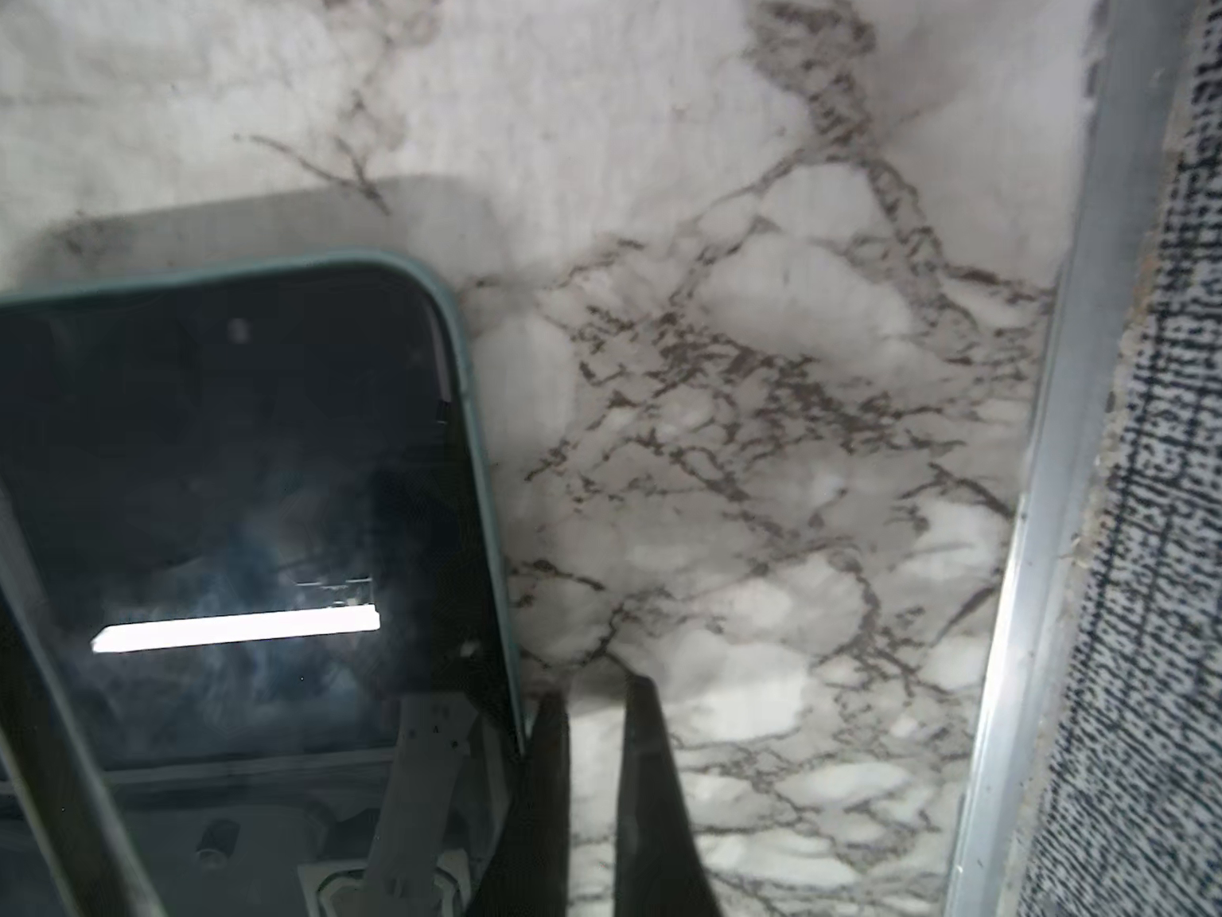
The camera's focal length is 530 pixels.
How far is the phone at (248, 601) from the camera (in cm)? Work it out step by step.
Physical span ≈ 7.6 cm
Endpoints: (25, 634), (501, 565)
Span in the image = √((501 - 25)² + (634 - 565)²) = 481 px
Depth = focal length · physical span / span in the image = 530 · 7.6 / 481 = 8.4 cm
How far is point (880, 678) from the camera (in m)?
0.103
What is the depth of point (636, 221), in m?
0.078
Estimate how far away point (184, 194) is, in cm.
7.4
